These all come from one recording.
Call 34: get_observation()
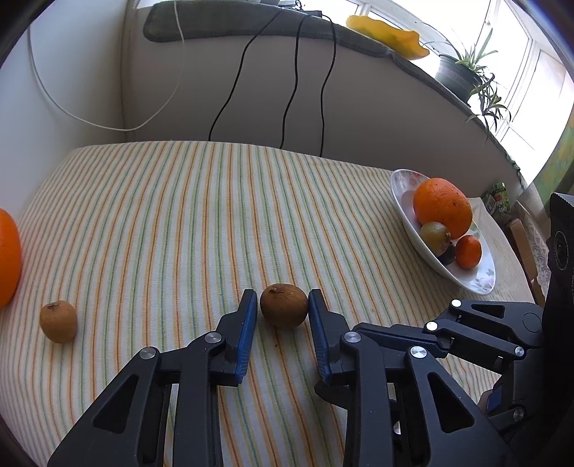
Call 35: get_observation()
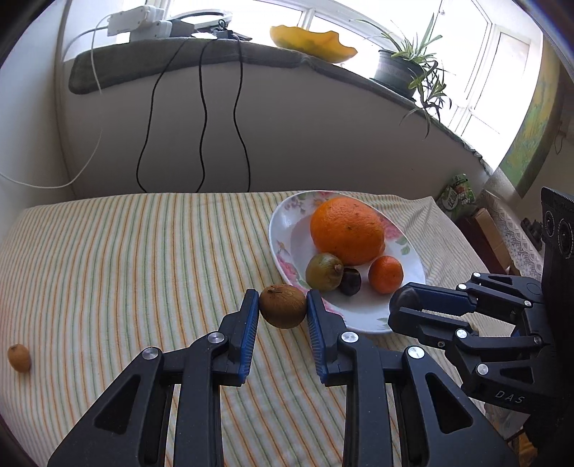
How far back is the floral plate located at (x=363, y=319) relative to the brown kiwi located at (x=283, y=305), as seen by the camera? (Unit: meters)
0.05 meters
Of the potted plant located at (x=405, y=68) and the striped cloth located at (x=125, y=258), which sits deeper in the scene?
the potted plant
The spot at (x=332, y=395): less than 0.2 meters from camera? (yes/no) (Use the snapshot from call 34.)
yes
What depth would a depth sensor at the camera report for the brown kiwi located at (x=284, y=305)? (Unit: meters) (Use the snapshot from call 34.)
0.11 meters
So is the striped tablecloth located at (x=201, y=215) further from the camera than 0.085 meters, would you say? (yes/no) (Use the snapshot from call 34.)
yes
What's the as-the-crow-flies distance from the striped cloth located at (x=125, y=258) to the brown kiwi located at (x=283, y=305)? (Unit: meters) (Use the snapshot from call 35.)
0.15 meters
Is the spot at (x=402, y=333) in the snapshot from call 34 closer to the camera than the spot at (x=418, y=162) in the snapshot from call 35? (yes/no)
yes
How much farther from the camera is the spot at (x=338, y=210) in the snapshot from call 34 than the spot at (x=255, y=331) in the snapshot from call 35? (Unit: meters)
0.10 meters
